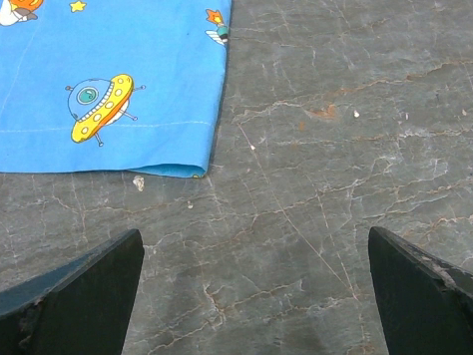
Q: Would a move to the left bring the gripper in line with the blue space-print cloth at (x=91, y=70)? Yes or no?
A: Yes
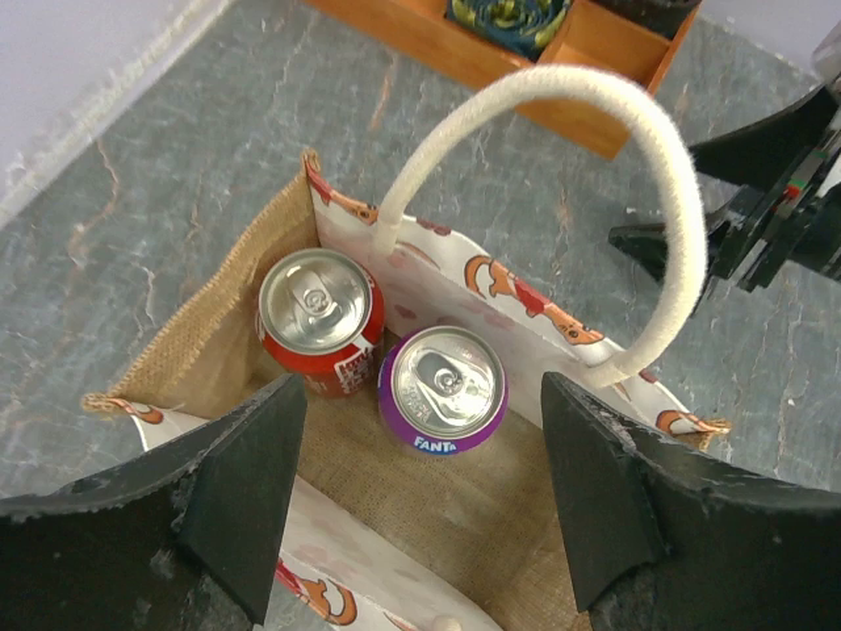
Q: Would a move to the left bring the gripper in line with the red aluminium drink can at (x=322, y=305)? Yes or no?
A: Yes
